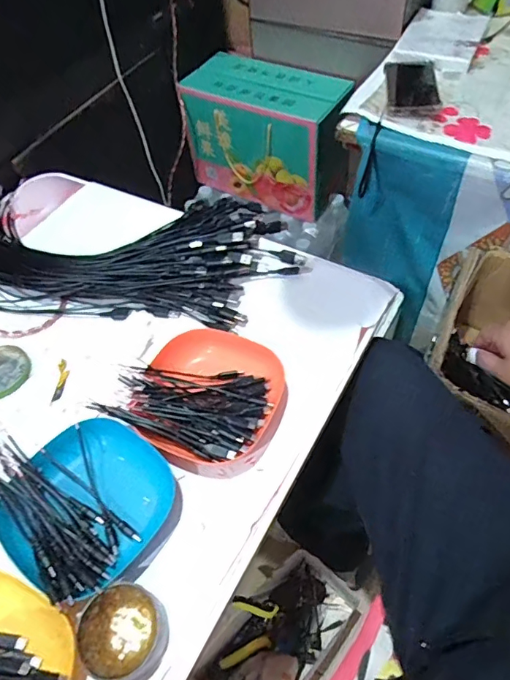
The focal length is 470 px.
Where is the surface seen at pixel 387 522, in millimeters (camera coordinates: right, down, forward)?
(141, 193, 500)

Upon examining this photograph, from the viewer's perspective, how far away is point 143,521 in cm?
42.1

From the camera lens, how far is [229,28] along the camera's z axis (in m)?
1.019

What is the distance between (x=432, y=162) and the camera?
69.0 cm

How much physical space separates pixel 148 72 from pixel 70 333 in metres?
0.573

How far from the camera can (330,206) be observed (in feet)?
3.668

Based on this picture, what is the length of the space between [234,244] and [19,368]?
0.941 feet

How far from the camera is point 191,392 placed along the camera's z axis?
47.8 cm

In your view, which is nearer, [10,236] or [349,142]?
[10,236]

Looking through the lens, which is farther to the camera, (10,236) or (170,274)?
(10,236)

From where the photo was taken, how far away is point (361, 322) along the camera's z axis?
53.4cm

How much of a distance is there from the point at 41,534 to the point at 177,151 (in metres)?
0.873

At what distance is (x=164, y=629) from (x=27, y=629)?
11.5 cm

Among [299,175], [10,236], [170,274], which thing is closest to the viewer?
[170,274]

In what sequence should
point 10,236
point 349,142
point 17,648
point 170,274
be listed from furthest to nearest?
point 349,142 → point 10,236 → point 170,274 → point 17,648

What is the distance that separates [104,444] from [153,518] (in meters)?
0.088

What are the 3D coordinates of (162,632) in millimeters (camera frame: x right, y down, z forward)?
(-71, 223, 362)

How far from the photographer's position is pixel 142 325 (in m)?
0.557

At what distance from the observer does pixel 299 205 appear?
1041 millimetres

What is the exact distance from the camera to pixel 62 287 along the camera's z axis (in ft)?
1.910

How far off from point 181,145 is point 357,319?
2.344 feet

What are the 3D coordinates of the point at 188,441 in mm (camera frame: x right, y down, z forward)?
(-62, 95, 444)
